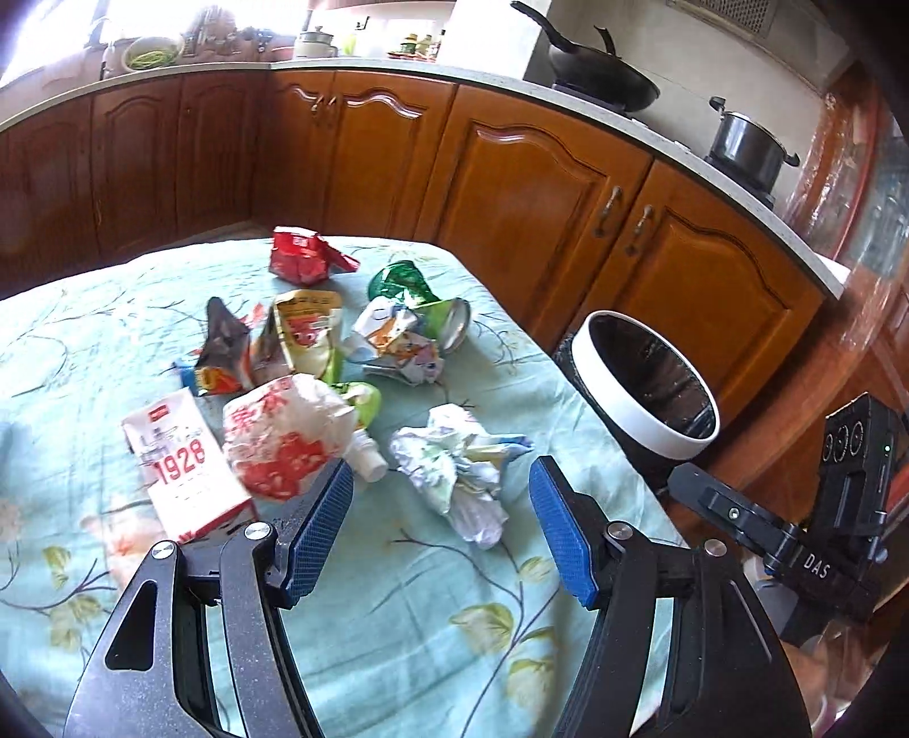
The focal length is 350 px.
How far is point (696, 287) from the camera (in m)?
0.52
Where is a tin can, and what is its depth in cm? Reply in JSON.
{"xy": [455, 324], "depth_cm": 27.4}
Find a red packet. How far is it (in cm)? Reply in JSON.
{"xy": [301, 259], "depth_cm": 27.2}
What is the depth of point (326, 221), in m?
1.02
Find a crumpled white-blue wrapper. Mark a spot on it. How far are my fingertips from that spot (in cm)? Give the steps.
Where the fingertips would meet: pixel (437, 464), depth ≈ 13.1 cm
Crumpled white-blue wrapper: pixel (455, 460), depth ≈ 17.0 cm
Forward = object depth − fingertip depth = 17.0 − 13.1 = 3.9 cm
Right of the fingertips ≈ 0.9 cm
Down from the fingertips ≈ 0.8 cm
Distance = √(forward² + right² + down²) = √(3.9² + 0.9² + 0.8²) = 4.1 cm
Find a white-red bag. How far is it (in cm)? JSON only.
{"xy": [284, 437], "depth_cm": 13.8}
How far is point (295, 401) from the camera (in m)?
0.14
